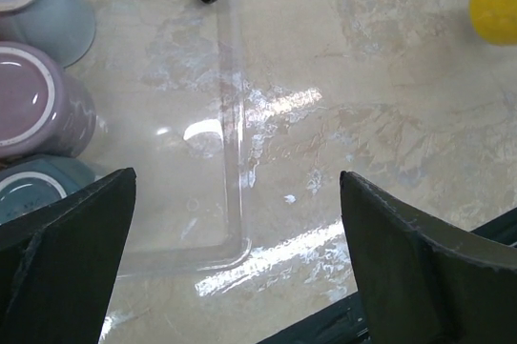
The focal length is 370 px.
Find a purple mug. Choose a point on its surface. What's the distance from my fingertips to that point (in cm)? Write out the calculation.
Where the fingertips would meet: pixel (236, 180), depth: about 14.8 cm
Purple mug: pixel (14, 106), depth: about 24.9 cm
Ahead = object depth - fingertip depth = 24.9 - 14.8 = 10.1 cm
Right of the fingertips: about -15.6 cm
Down from the fingertips: about -3.3 cm
Distance = sqrt(ahead^2 + right^2 + down^2) = sqrt(10.1^2 + (-15.6)^2 + (-3.3)^2) = 18.9 cm
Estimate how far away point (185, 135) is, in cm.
35.7
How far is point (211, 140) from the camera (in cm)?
36.1
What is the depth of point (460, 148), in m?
0.42
